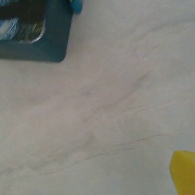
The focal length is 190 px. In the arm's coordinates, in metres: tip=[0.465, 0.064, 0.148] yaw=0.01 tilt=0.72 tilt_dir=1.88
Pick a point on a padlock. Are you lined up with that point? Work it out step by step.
Padlock: pixel (75, 3)
Where the gripper would land if lowered straight down: (105, 144)
Error right in the image ≈ -0.027 m
Error up in the image ≈ 0.177 m
Image right, in the arm's axes = (cos(yaw), sin(yaw)) = (cos(0.01), sin(0.01)) = (1.000, 0.010)
Image up, in the arm's axes = (-sin(yaw), cos(yaw)) = (-0.010, 1.000)
Move = error right * image right + error up * image up = -0.027 * (1.000, 0.010) + 0.177 * (-0.010, 1.000) = (-0.029, 0.177) m
Target = tip + move = (0.465, 0.064) + (-0.029, 0.177) = (0.436, 0.241) m
Distance to move = sqrt((-0.029)^2 + 0.177^2) = 0.179 m
Lined up (within 0.02 m)? 0.179 >= 0.02, so no
